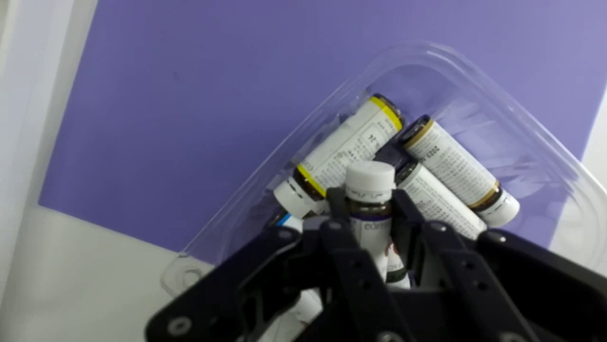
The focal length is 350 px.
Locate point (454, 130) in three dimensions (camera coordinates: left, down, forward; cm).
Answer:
(-9.6, -2.7, 22.4)

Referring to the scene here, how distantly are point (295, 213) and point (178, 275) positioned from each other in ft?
0.341

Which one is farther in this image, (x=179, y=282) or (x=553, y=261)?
(x=179, y=282)

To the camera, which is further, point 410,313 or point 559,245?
point 559,245

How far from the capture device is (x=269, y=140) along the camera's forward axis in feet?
0.747

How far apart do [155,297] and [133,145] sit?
0.337 ft

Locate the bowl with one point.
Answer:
[526,142]

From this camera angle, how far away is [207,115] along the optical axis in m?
0.228

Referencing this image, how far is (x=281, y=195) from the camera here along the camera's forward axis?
18.6 centimetres

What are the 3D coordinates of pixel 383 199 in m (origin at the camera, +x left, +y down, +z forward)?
(-0.034, 0.012, 0.152)

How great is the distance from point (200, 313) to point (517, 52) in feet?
0.785

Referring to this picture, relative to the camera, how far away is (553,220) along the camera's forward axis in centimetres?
22.8

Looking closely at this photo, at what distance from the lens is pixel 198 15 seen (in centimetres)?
22.5

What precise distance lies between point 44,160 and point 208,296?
0.208 m

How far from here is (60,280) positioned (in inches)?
9.30

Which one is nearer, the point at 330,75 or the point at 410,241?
the point at 410,241

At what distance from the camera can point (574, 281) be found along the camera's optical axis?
9.8 cm

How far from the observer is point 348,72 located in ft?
0.737
